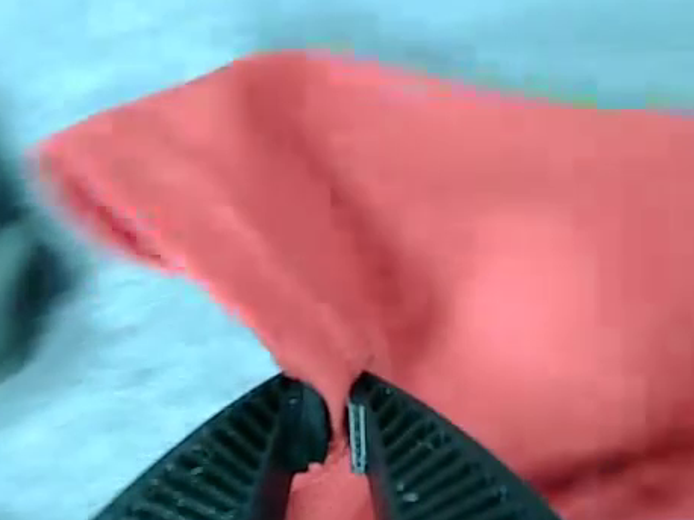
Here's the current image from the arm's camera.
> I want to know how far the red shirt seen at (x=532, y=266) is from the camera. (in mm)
Around 180 mm.
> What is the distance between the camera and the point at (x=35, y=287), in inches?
Around 7.7 in.
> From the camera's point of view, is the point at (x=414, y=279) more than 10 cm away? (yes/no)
Yes.
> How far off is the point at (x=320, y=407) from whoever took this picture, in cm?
Around 12.2 cm.
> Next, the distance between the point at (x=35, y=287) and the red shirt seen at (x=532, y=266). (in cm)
Around 13.7 cm.
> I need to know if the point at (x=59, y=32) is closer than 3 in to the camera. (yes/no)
No.
